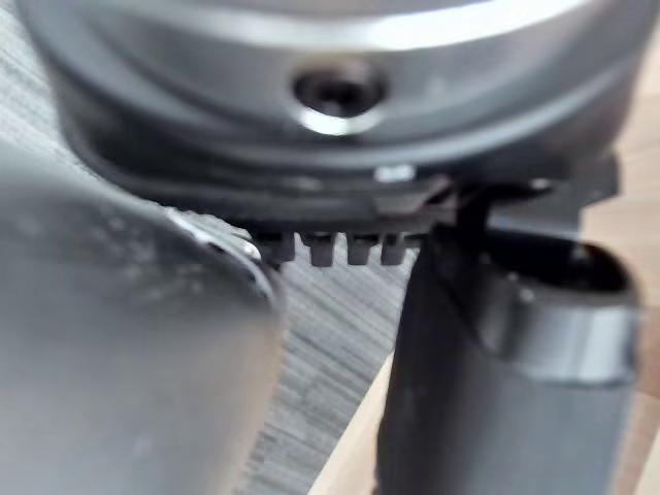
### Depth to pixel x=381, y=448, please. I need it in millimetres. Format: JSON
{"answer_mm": 71}

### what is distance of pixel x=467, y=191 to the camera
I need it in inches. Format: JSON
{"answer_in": 2.2}

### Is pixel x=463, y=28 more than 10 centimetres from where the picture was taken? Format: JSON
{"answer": false}

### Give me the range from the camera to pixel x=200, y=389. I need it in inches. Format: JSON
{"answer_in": 2.2}

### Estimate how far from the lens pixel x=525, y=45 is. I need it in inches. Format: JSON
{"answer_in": 1.6}

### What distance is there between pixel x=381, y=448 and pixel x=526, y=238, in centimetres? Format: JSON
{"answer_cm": 5.5}

